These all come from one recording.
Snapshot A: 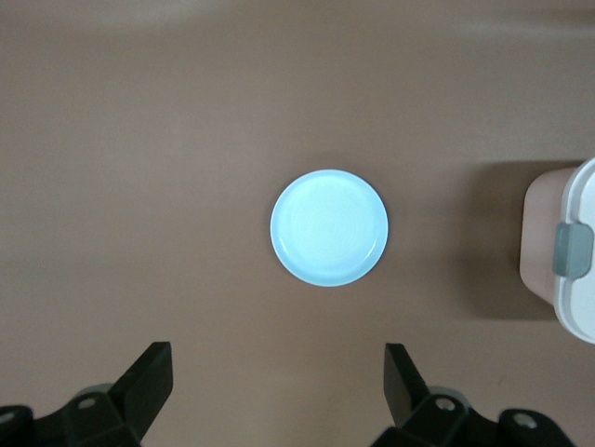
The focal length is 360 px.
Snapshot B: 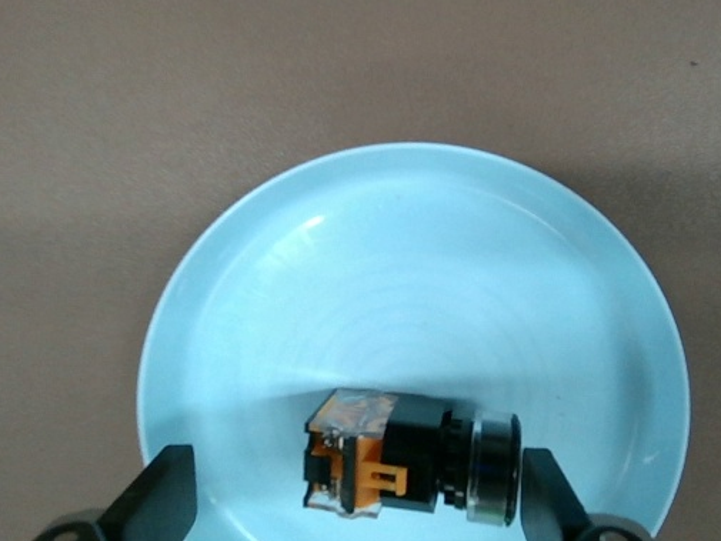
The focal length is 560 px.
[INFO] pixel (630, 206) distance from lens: 18.9 centimeters.
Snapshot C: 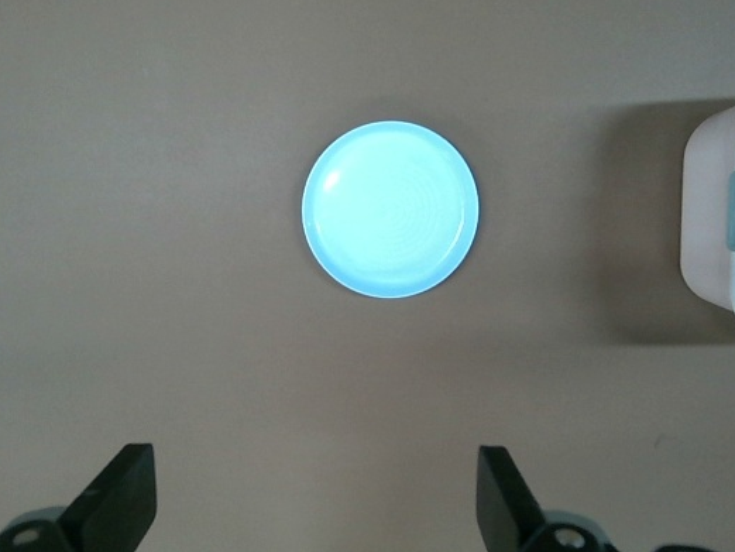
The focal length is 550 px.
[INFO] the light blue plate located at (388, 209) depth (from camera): 59.0 centimeters.
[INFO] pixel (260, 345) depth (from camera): 61.9 centimeters.
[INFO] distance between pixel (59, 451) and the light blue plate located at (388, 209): 48.6 centimeters.
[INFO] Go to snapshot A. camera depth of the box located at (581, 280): 42.6 centimeters.
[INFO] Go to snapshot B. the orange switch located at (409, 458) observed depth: 16.9 centimeters.
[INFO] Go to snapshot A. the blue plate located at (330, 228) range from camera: 58.5 centimeters.
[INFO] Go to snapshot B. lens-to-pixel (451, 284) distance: 19.2 centimeters.
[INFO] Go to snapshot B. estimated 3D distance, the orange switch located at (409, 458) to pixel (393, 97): 11.9 centimeters.
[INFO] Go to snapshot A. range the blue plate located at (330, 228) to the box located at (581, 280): 33.4 centimeters.
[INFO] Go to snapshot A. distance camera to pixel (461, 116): 55.7 centimeters.
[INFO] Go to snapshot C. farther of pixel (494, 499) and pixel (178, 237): Pixel (178, 237).
